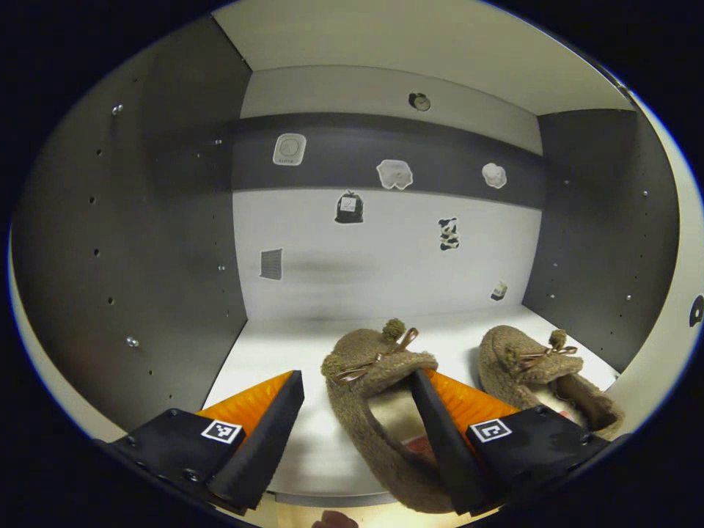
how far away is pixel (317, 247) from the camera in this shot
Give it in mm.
Approximately 297mm

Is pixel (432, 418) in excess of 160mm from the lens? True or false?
False

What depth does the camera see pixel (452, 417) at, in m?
Approximately 0.079m

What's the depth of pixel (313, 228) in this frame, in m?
Approximately 0.287m

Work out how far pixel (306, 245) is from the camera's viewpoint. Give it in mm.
Approximately 294mm

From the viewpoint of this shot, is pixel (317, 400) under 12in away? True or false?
True

